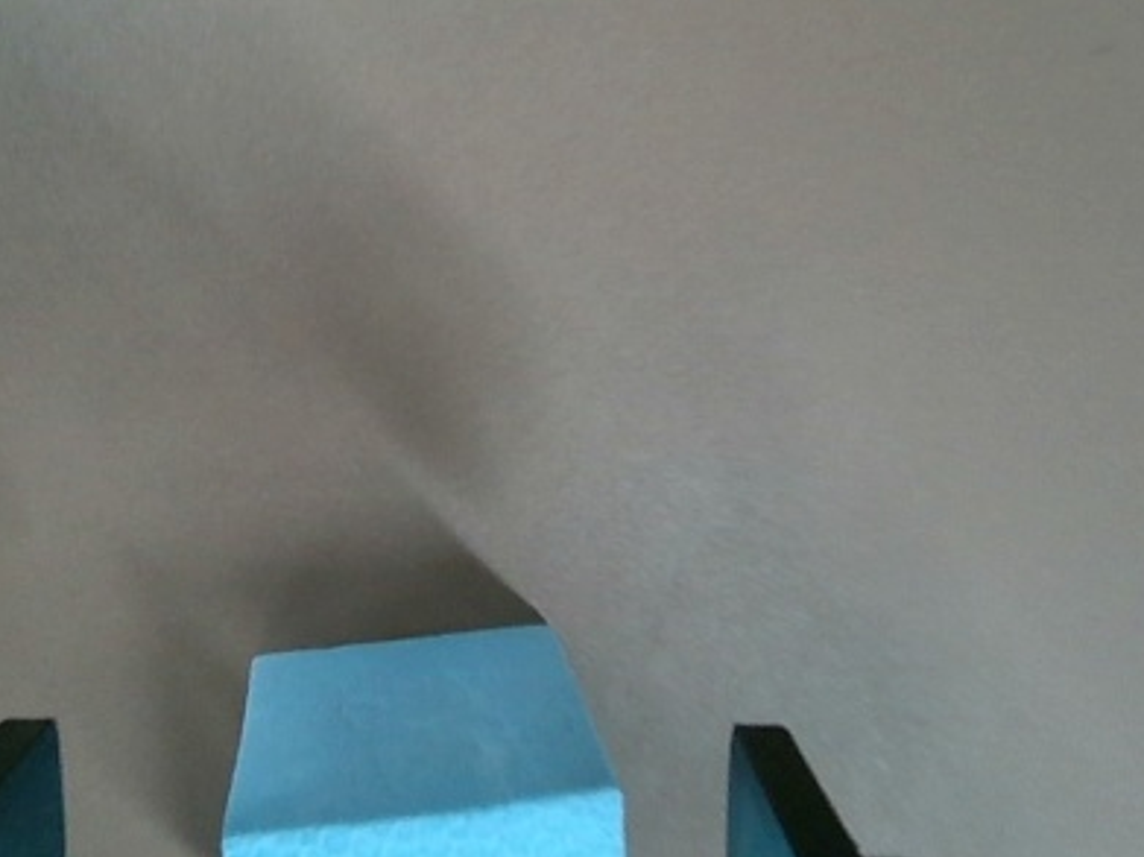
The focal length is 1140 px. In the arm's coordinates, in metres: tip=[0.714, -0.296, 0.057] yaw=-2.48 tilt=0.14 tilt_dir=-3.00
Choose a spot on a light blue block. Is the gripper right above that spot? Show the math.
Light blue block: at (428, 814)
Spot straight below the gripper: (385, 712)
Gap right in the image ≈ 0.005 m
Gap up in the image ≈ -0.005 m
Image right, in the arm's axes = (cos(yaw), sin(yaw)) = (cos(-2.48), sin(-2.48)) = (-0.789, -0.614)
Image up, in the arm's axes = (-sin(yaw), cos(yaw)) = (0.614, -0.789)
Move = gap right × image right + gap up × image up = 0.005 × (-0.789, -0.614) + (-0.005) × (0.614, -0.789) = (-0.007, 0.001) m
New position = tip + move = (0.714, -0.296) + (-0.007, 0.001) = (0.707, -0.295) m
Length of the move = √((-0.007)² + 0.001²) = 0.007 m
Lined up (within 0.02 m)? 0.007 < 0.02, so yes
